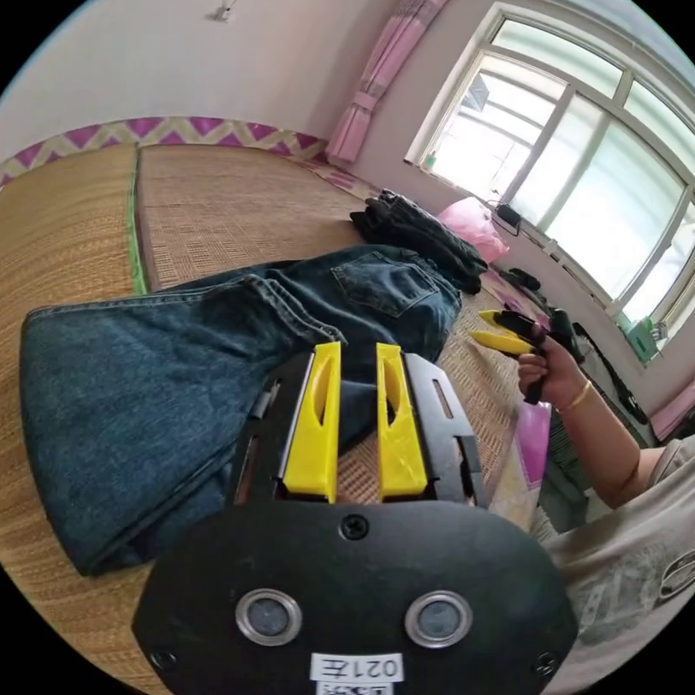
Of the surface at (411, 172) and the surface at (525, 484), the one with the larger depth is the surface at (411, 172).
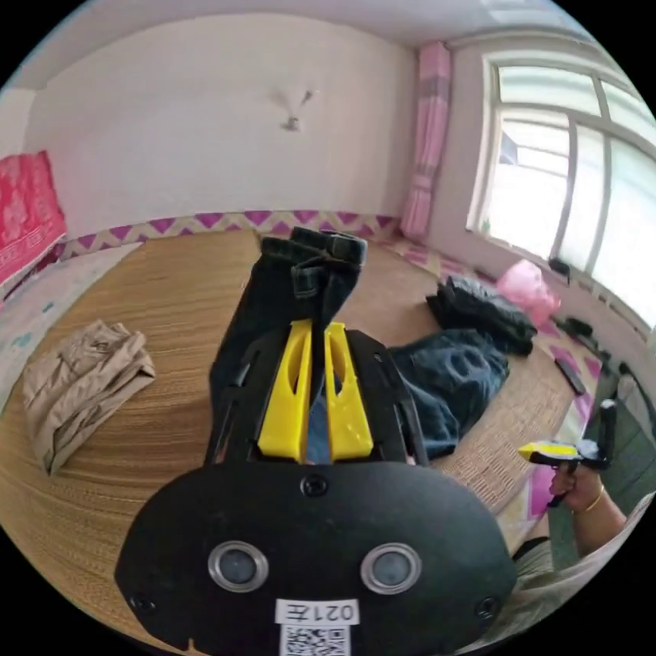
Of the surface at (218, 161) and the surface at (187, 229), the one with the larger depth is the surface at (187, 229).
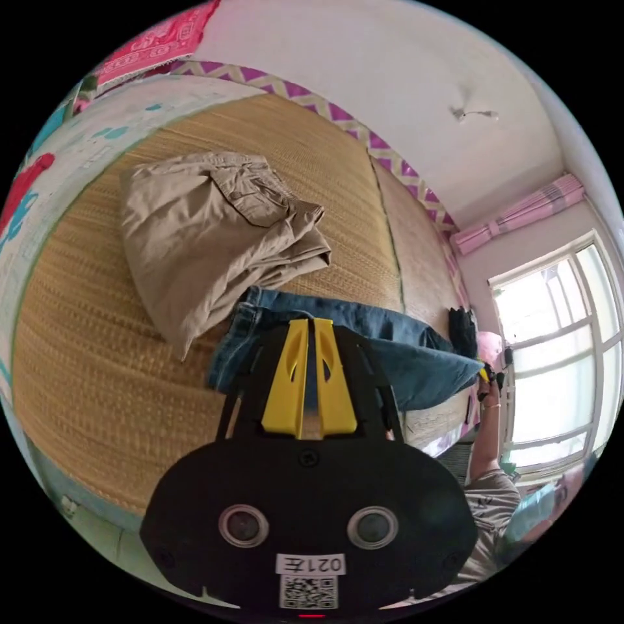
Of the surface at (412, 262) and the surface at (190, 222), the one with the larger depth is the surface at (412, 262).
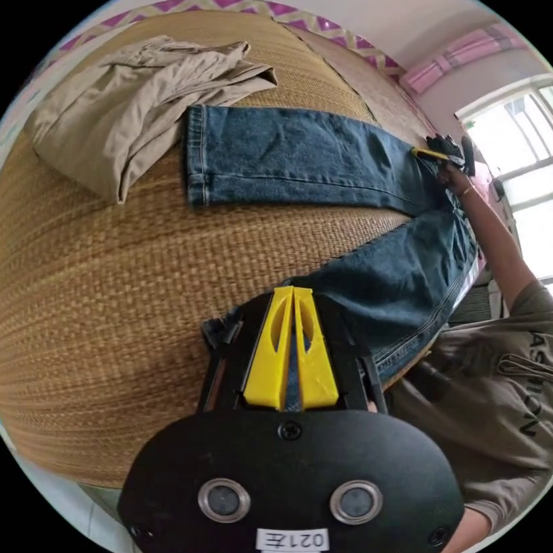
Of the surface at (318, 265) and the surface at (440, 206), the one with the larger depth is the surface at (440, 206).
